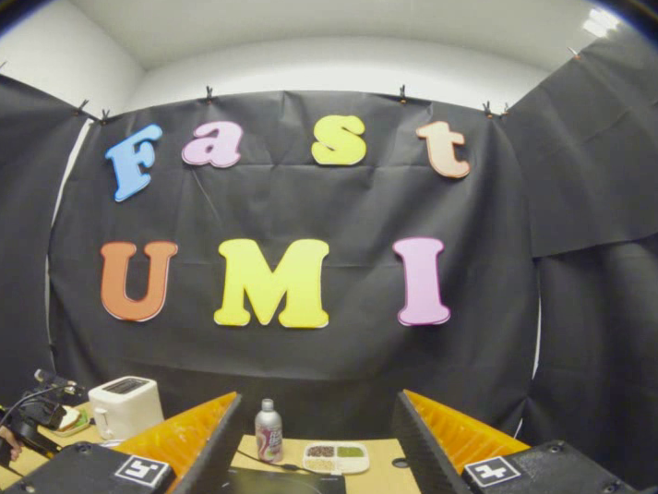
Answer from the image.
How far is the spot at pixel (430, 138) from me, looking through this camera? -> 1059 mm
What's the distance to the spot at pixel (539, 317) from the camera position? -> 810 mm
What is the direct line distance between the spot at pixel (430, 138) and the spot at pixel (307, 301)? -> 842 mm
